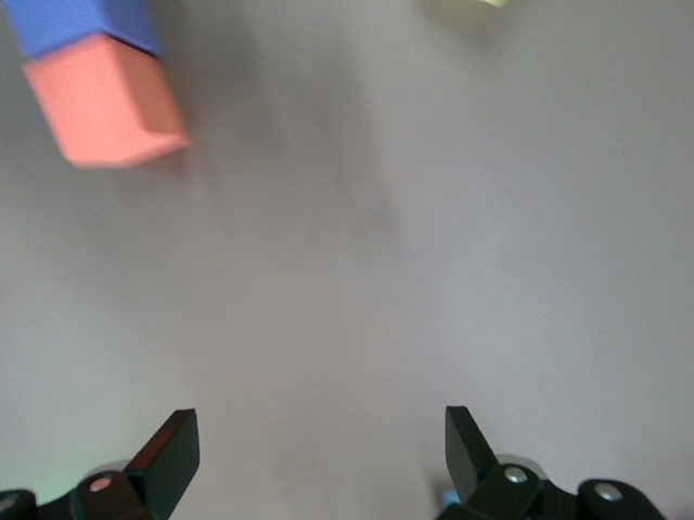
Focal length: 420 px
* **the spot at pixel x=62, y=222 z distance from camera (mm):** 352
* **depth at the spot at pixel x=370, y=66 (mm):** 298
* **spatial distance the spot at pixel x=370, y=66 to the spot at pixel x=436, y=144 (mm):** 73
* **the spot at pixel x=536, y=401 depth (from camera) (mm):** 346
